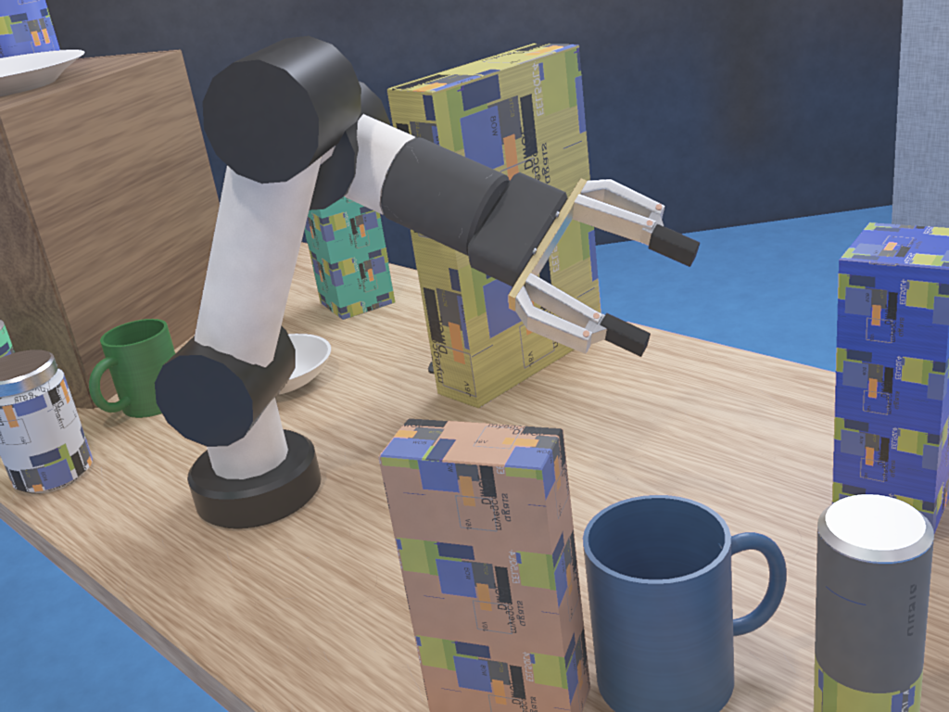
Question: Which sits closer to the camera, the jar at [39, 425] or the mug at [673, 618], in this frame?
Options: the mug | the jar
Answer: the mug

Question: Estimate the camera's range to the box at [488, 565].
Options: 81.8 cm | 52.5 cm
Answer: 52.5 cm

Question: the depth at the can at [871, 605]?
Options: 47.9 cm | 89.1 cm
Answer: 47.9 cm

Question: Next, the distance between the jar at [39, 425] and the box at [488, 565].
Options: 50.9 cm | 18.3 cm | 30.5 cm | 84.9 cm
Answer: 50.9 cm

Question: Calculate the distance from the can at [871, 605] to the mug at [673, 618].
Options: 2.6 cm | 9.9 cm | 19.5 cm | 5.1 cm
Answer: 9.9 cm

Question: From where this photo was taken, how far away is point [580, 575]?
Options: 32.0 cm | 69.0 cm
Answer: 69.0 cm

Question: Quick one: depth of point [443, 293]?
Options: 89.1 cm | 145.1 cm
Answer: 89.1 cm

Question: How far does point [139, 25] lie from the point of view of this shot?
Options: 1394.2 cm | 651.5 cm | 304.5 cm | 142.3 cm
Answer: 304.5 cm

